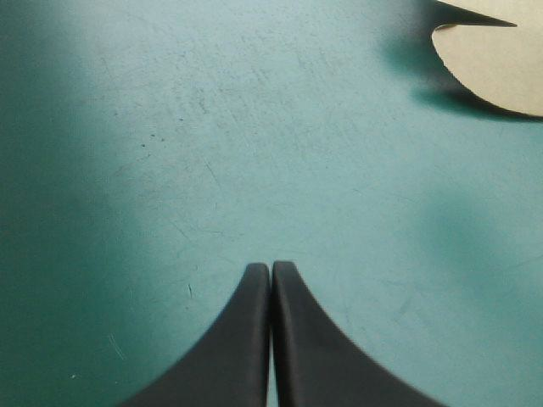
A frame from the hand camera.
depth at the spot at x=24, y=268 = 28 cm.
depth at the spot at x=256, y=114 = 38 cm.
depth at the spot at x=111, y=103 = 38 cm.
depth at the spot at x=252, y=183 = 33 cm.
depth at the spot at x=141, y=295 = 27 cm.
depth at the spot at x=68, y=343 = 25 cm.
